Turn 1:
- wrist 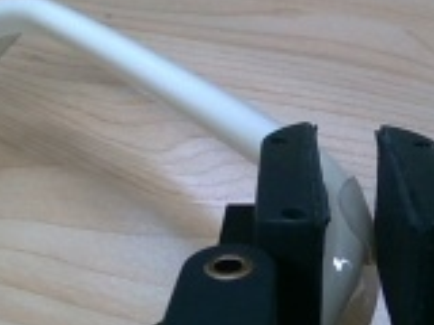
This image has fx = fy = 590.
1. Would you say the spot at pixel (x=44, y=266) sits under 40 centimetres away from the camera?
Yes
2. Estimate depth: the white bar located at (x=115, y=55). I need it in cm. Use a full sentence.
The picture puts the white bar located at (x=115, y=55) at a depth of 16.7 centimetres.
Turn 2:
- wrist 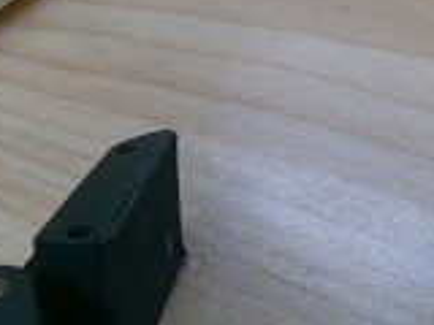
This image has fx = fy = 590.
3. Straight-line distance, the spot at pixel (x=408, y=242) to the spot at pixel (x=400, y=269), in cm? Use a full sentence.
The distance from the spot at pixel (x=408, y=242) to the spot at pixel (x=400, y=269) is 0.5 centimetres.
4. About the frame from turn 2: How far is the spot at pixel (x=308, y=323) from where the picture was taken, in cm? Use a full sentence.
The distance from the camera to the spot at pixel (x=308, y=323) comes out to 10.1 centimetres.
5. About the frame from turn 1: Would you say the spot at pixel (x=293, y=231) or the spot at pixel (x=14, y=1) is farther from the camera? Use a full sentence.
Between the spot at pixel (x=293, y=231) and the spot at pixel (x=14, y=1), the greater distance from the camera belongs to the spot at pixel (x=14, y=1).
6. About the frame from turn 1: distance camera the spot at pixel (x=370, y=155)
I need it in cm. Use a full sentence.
From the lens, the spot at pixel (x=370, y=155) is about 19.0 centimetres away.
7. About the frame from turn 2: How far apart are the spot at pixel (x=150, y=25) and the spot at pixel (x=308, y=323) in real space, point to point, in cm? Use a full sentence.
The 3D distance between the spot at pixel (x=150, y=25) and the spot at pixel (x=308, y=323) comes to 7.5 centimetres.
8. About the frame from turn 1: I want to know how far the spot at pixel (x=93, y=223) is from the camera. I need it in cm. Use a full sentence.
The z-distance from the camera to the spot at pixel (x=93, y=223) is 19.8 centimetres.
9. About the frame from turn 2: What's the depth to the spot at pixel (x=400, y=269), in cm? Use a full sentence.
The camera is separated from the spot at pixel (x=400, y=269) by 10.3 centimetres.
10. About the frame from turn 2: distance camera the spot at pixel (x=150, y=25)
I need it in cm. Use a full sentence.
The camera sees the spot at pixel (x=150, y=25) at a depth of 13.6 centimetres.
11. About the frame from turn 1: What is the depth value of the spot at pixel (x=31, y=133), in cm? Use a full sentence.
The distance from the camera to the spot at pixel (x=31, y=133) is 22.6 centimetres.
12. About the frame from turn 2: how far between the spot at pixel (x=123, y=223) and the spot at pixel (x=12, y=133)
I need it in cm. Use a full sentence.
A straight line from the spot at pixel (x=123, y=223) to the spot at pixel (x=12, y=133) would be 6.5 centimetres long.
